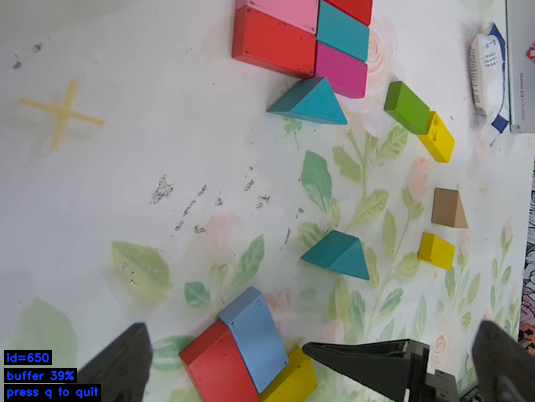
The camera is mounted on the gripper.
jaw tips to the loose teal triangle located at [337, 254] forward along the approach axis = 13.6 centimetres
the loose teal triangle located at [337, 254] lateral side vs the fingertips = right
